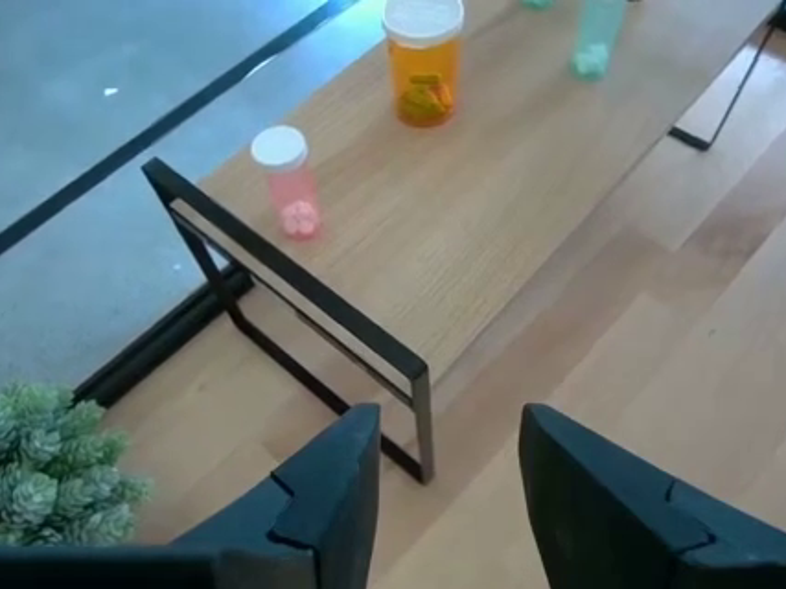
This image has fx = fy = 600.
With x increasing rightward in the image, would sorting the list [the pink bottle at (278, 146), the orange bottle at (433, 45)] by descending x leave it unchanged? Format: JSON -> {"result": "no"}
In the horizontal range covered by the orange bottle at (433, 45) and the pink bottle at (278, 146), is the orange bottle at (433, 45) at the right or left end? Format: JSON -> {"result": "right"}
